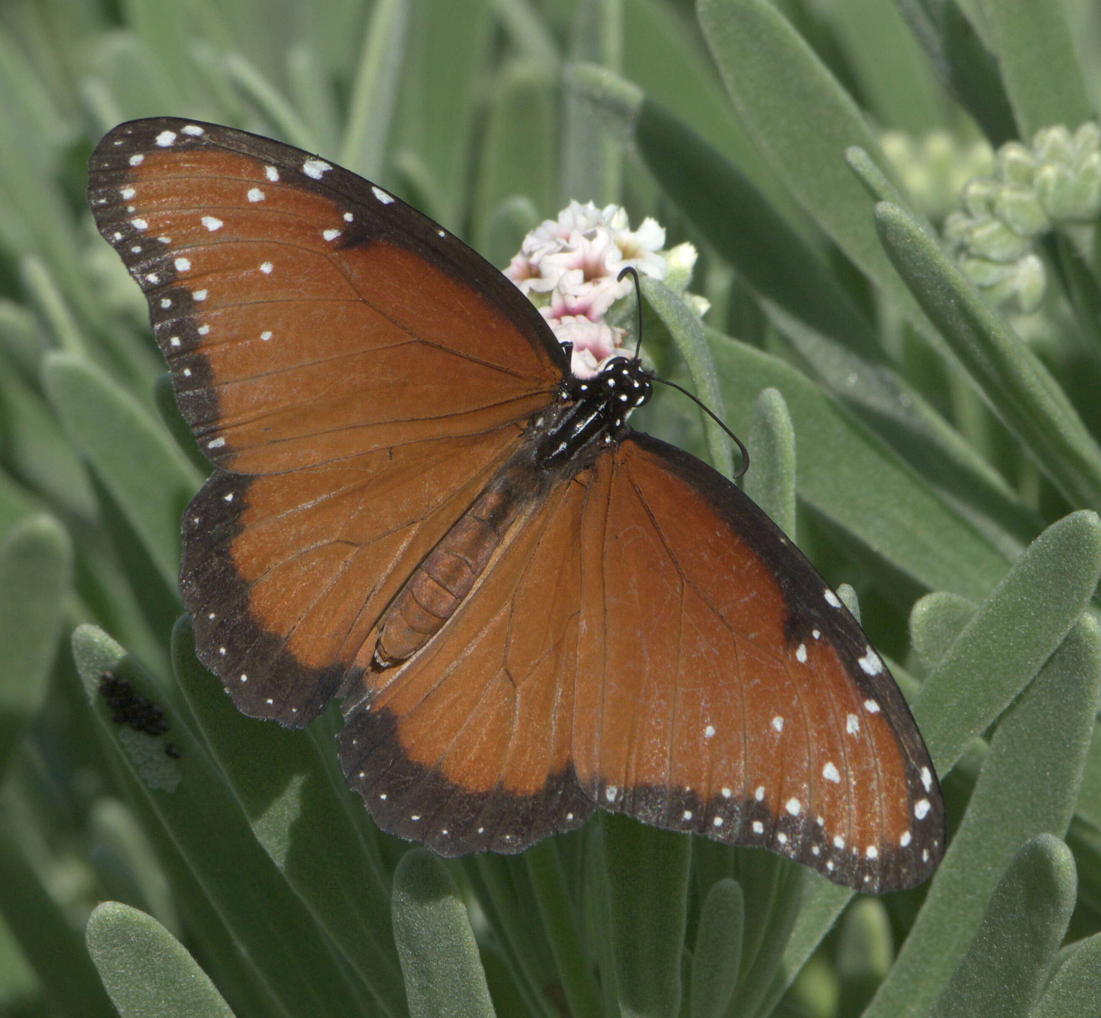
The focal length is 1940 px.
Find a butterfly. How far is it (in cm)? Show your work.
Pixel: (485, 540)
Opposite edges: (95, 184), (881, 890)
Size in the image = sqrt((881 - 95)**2 + (890 - 184)**2) = 1057 px
Physical size ~ 7.6 cm
Depth = focal length * physical size / size in the image = 1940 * 7.6 / 1057 = 13.9 cm
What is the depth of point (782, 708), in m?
0.126
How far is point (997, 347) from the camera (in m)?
0.137
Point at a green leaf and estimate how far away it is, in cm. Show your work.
Pixel: (297, 821)
Opposite edges: (178, 623), (403, 1009)
Size in the image = sqrt((403 - 178)**2 + (1009 - 623)**2) = 447 px
Physical size ~ 3.1 cm
Depth = focal length * physical size / size in the image = 1940 * 3.1 / 447 = 13.5 cm
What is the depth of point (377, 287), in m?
0.144
